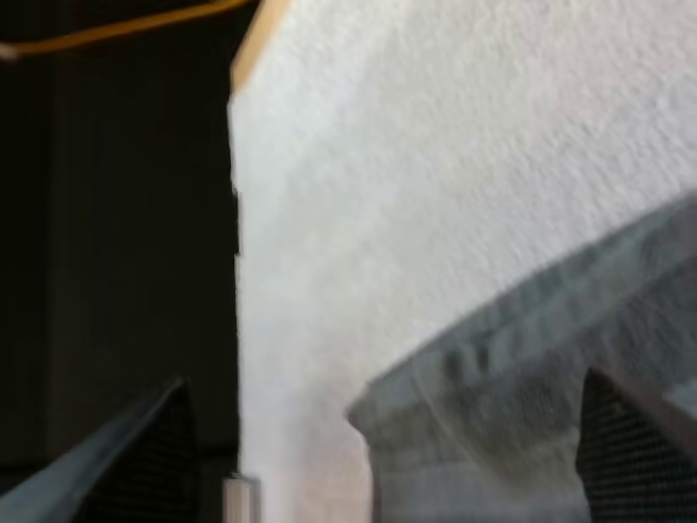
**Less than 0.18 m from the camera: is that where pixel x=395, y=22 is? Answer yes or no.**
No

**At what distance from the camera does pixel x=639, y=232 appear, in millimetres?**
216 mm

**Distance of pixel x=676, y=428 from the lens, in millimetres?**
83 mm

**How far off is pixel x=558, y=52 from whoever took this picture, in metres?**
0.252 m

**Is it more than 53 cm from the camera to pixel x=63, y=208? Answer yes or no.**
Yes

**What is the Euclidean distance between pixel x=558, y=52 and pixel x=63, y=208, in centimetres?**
82.8 cm

